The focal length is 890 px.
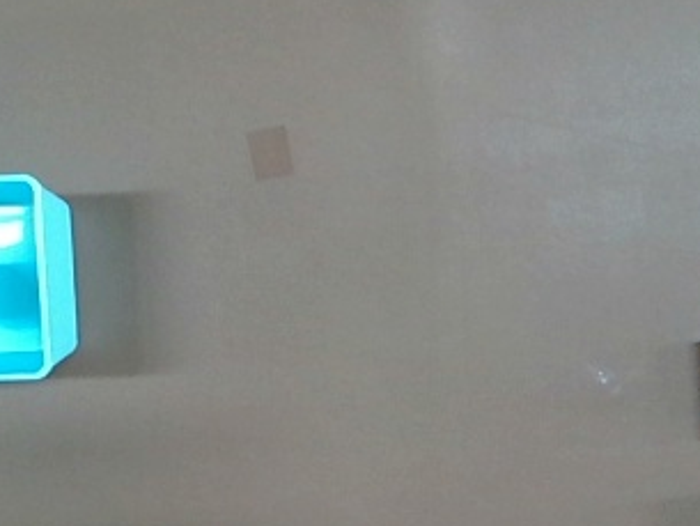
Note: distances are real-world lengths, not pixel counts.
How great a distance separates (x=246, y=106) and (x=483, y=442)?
9.91 inches

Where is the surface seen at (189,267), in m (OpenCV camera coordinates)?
(-0.098, 0.004, 0.551)

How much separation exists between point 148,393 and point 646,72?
1.192ft

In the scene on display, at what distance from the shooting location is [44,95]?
0.552 m

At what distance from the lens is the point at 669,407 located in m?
0.547

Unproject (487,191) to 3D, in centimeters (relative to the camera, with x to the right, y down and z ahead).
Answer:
(8.4, -4.3, 54.9)

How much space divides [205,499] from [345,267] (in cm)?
17.0

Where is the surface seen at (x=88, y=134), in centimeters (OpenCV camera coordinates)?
(-15.8, -7.7, 55.2)

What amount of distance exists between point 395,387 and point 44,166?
25.3 centimetres

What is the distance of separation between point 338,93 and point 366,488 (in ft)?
0.799

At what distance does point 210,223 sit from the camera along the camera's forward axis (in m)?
0.550

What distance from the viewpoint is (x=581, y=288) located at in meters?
0.548

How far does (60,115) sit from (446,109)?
0.233 metres

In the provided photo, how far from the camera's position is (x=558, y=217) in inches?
21.58

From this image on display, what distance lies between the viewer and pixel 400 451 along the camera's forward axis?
1.800ft

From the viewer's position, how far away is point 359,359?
549mm

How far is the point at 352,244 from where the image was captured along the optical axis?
0.550 m

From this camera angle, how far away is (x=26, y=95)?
55.2 cm
